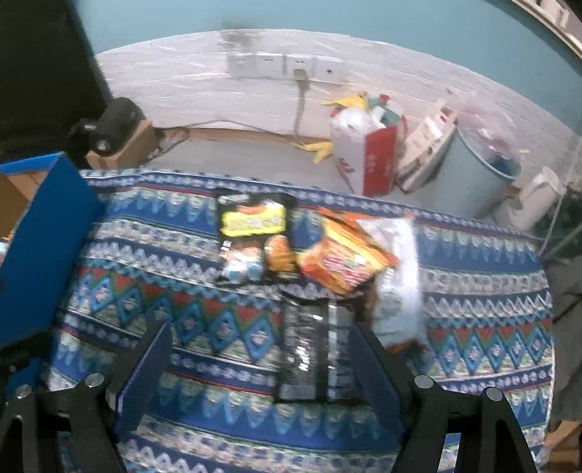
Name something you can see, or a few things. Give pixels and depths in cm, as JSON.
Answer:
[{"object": "patterned cloth", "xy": [228, 438], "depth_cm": 19.7}, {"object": "lined waste bin", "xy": [479, 168], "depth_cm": 57.1}, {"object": "tall blue-sided cardboard box", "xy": [38, 252], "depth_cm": 20.6}, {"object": "clustered foil snack packets", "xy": [317, 275], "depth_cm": 25.8}, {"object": "stuffed shopping bag", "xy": [364, 151], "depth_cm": 62.9}]

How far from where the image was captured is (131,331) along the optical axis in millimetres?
235

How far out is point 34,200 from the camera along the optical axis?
0.635 feet

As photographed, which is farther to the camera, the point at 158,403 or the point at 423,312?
the point at 423,312

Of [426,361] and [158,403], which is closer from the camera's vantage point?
[158,403]

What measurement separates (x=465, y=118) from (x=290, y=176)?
22.15 inches

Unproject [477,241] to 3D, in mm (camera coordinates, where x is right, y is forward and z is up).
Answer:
(246, 297, -1)

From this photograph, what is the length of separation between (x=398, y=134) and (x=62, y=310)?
777mm

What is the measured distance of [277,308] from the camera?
0.893 ft

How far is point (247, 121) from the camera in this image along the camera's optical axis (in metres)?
0.881

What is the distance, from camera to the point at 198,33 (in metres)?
0.600

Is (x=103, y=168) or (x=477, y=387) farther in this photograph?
(x=103, y=168)

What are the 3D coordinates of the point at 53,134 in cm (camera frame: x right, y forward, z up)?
(-73.6, 57.3, 35.2)

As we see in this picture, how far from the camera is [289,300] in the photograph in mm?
254

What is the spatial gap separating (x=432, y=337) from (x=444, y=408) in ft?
0.787

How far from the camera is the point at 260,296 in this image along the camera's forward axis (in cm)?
27.7

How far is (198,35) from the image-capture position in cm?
60.2

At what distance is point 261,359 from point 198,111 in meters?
0.885
